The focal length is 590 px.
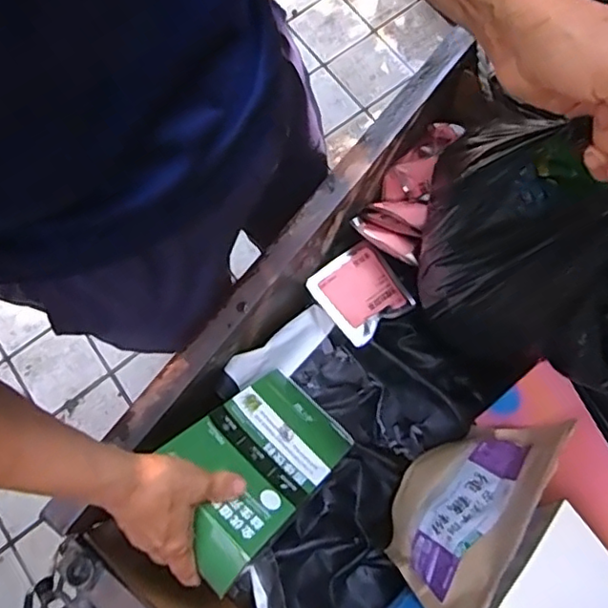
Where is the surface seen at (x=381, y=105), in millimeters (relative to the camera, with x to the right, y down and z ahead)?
(195, -497, 1410)

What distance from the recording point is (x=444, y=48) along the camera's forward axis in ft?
1.975

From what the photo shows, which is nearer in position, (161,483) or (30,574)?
(161,483)

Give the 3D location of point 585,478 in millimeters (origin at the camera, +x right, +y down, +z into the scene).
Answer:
(230, 139, 492)

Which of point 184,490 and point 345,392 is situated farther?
point 345,392

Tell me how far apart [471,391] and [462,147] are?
0.314 m

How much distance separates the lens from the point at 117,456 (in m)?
0.448

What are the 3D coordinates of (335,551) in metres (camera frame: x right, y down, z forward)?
(0.034, 0.252, 0.642)

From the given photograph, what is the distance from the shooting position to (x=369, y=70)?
142.2 cm

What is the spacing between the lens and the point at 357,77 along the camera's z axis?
1417 millimetres

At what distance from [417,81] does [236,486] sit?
1.480ft

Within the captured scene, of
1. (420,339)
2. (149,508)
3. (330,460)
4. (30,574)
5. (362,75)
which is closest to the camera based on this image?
(149,508)

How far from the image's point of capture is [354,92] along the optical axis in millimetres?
1415

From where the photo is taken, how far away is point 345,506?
0.660 metres

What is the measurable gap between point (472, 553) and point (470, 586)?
0.029 m

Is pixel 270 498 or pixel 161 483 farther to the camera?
pixel 270 498

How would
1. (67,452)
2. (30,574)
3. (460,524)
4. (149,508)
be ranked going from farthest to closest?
1. (30,574)
2. (460,524)
3. (149,508)
4. (67,452)

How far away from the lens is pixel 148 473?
46.4cm

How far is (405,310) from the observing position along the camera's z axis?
0.726 meters

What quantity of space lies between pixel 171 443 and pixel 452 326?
375 mm

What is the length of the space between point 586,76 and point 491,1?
0.066m

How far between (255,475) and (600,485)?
297mm

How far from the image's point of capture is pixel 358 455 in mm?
684
